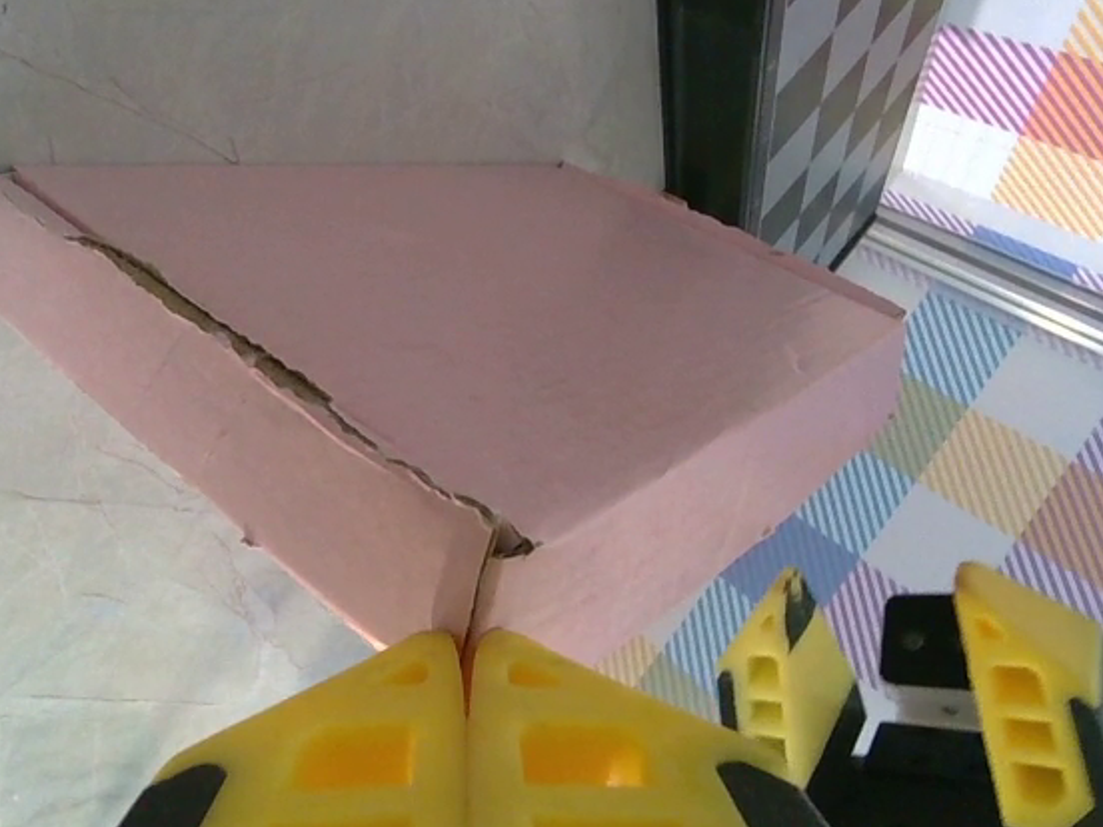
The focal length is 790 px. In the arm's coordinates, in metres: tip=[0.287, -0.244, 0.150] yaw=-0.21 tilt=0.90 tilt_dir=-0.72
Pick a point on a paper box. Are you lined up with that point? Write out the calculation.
Paper box: at (518, 398)
Where the gripper would land if lowered straight down: (301, 534)
Gap right in the image ≈ 0.036 m
Gap up in the image ≈ 0.003 m
Image right, in the arm's axes = (cos(yaw), sin(yaw)) = (cos(-0.21), sin(-0.21)) = (0.978, -0.208)
Image up, in the arm's axes = (-sin(yaw), cos(yaw)) = (0.208, 0.978)
Move = gap right × image right + gap up × image up = 0.036 × (0.978, -0.208) + 0.003 × (0.208, 0.978) = (0.036, -0.005) m
Target = tip + move = (0.287, -0.244) + (0.036, -0.005) = (0.323, -0.249) m
Distance to move = √(0.036² + (-0.005)²) = 0.036 m
Lined up (within 0.02 m)? 0.036 ≥ 0.02, so no
